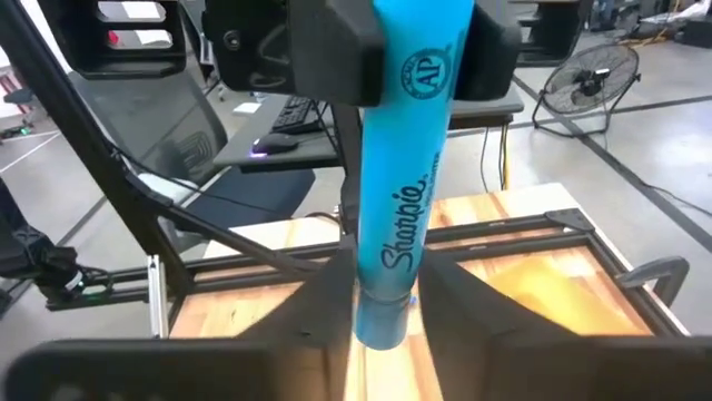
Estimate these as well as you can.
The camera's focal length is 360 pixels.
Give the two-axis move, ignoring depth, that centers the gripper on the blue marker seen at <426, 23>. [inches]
0.1 to the right, 2.5 up
